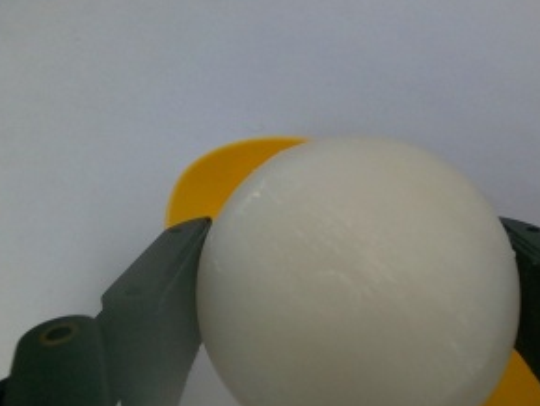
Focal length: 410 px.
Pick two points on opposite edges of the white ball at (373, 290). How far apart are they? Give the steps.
Physical size: about 5.8 cm
Endpoints: (198, 290), (516, 290)
Size in the image = 516 - 198 = 318 px
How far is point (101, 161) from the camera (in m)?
0.214
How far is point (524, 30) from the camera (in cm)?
20.7
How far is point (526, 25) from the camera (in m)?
0.208
